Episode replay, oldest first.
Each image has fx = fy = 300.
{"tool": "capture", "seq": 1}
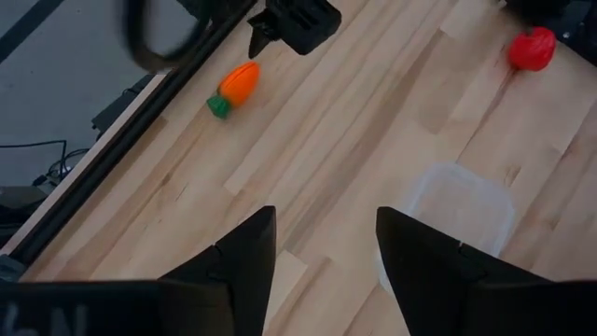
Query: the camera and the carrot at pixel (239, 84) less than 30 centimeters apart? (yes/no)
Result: no
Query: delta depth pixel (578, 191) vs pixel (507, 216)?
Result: 10.6 centimeters
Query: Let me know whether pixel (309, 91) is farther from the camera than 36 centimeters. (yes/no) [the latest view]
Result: yes
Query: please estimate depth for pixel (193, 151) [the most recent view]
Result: 42.1 centimeters
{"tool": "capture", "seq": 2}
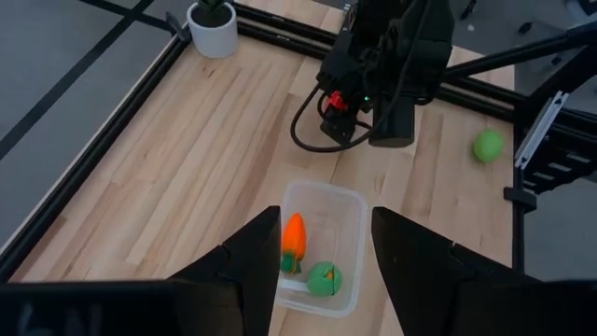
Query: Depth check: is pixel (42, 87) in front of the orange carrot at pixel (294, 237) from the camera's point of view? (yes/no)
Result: no
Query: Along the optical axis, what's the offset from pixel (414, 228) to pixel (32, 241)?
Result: 35.7 centimeters
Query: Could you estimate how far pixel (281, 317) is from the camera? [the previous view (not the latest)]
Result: 40.9 centimeters
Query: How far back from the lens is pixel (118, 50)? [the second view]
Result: 174.4 centimeters
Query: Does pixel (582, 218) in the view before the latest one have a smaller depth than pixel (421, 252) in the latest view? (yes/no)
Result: no
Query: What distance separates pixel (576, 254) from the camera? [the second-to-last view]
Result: 46.0 centimeters
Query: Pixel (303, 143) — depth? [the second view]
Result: 57.4 centimeters
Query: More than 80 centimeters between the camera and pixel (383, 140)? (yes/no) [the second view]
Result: no
